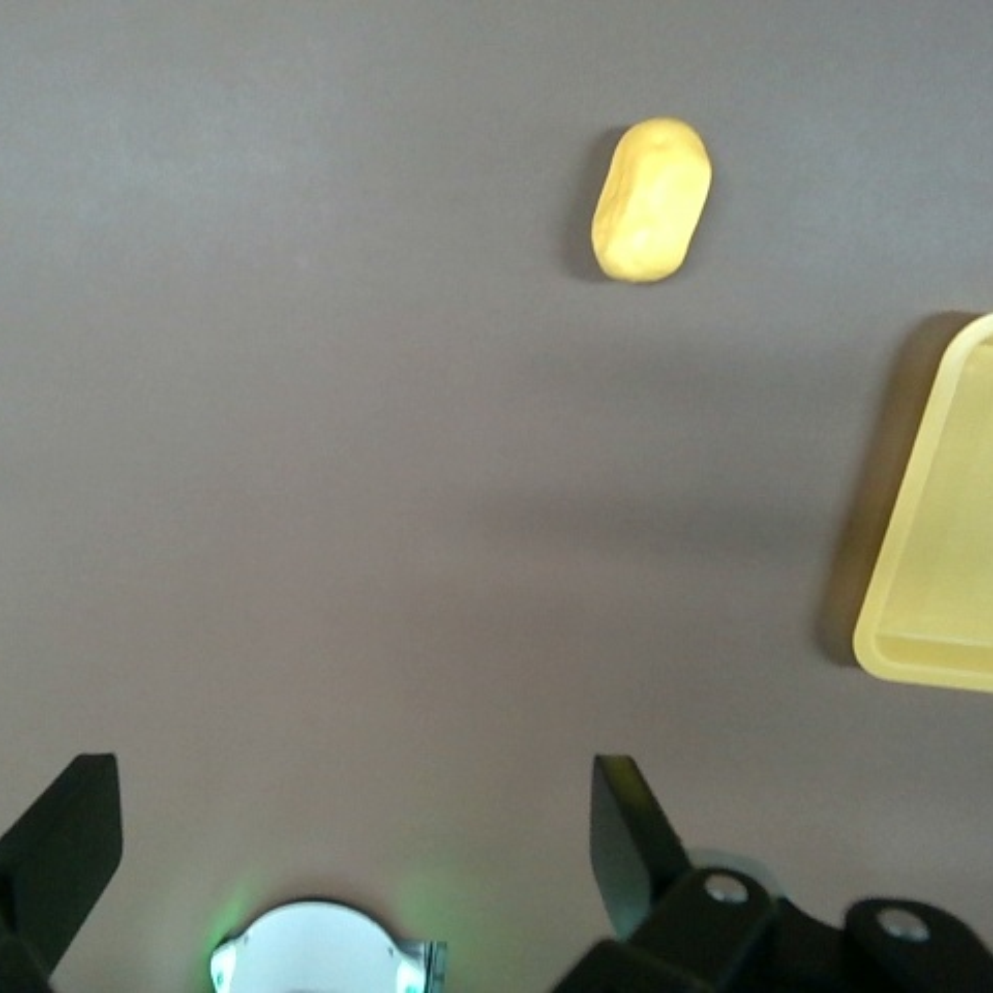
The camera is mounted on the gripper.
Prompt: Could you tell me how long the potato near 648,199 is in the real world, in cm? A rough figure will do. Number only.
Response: 9

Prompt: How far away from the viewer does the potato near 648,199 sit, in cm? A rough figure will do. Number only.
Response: 46

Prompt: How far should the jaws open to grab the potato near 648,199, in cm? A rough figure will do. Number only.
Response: 6

